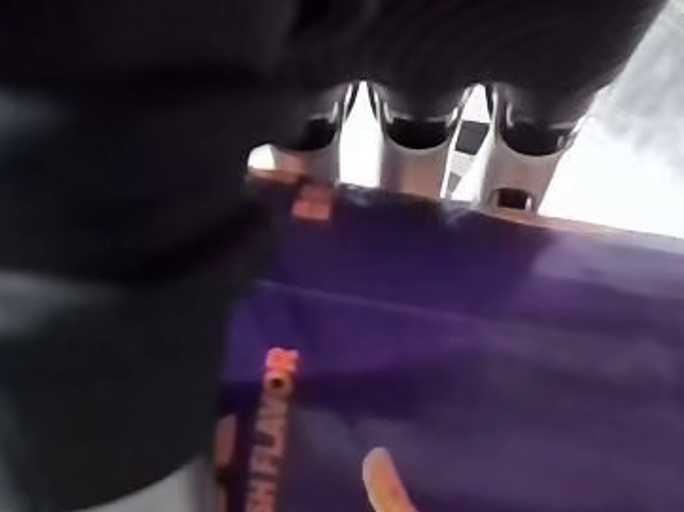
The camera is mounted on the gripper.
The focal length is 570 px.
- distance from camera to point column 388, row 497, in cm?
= 7.8
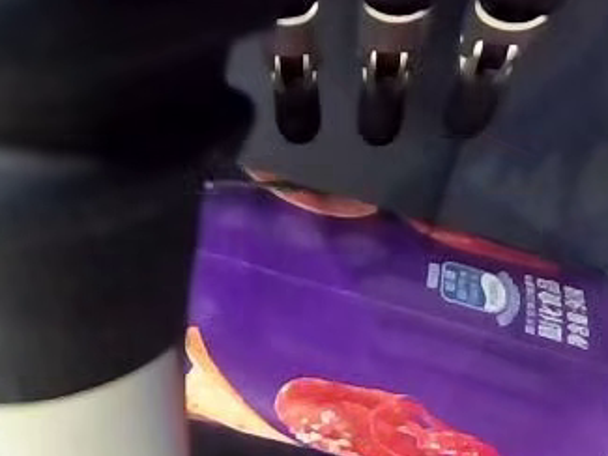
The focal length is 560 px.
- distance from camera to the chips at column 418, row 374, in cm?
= 12.1
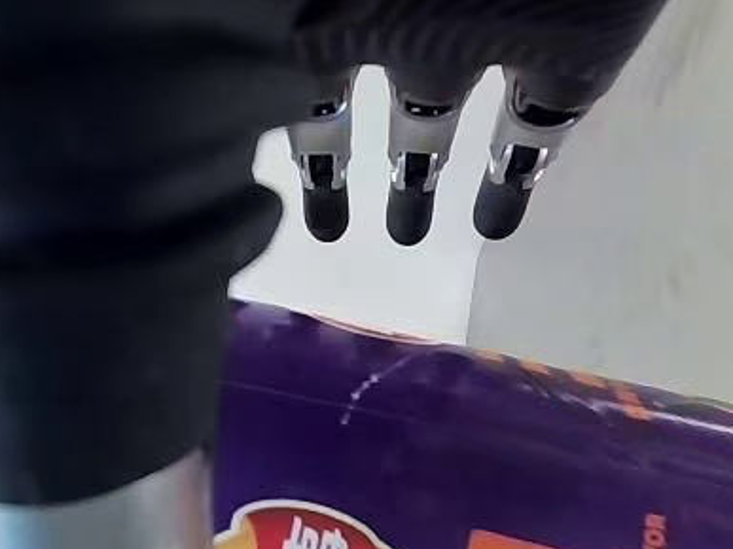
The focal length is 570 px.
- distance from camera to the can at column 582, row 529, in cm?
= 10.5
